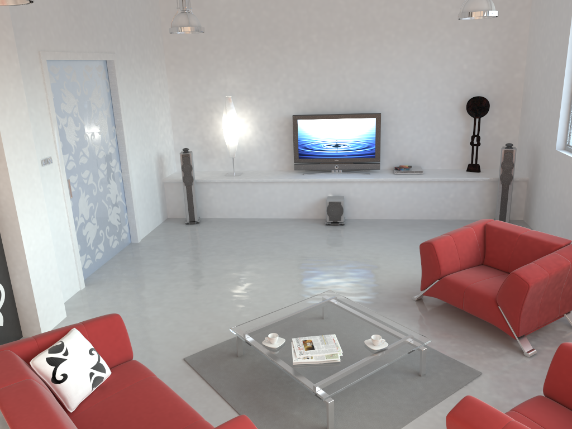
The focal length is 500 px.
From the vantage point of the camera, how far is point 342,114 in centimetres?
759

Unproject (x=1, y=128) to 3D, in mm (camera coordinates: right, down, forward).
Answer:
(-2328, -707, 4061)

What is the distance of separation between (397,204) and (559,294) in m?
3.45

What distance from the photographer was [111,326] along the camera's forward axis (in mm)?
3465

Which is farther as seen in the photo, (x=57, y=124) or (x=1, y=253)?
(x=57, y=124)

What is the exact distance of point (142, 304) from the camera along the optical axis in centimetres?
518

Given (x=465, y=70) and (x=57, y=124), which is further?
(x=465, y=70)

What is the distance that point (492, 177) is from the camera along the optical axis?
7.17 m

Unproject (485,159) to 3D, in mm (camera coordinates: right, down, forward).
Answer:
(3112, -857, 7719)

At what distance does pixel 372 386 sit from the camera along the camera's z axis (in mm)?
3706

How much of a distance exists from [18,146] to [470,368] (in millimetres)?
4165

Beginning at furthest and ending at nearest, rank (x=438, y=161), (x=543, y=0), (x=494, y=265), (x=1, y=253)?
(x=438, y=161) > (x=543, y=0) > (x=494, y=265) > (x=1, y=253)

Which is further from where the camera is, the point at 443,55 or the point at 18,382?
the point at 443,55

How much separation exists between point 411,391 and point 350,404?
48 cm

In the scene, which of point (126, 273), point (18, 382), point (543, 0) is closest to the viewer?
point (18, 382)

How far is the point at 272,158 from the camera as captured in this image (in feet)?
26.9

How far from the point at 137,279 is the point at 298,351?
283 cm

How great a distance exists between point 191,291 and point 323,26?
4.52 meters

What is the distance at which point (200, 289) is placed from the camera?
5.47 metres

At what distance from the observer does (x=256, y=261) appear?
6.17 metres

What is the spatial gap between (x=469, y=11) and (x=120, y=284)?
468cm

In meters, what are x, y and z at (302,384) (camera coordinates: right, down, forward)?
(0.11, 1.14, 3.32)

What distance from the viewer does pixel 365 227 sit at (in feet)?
23.8
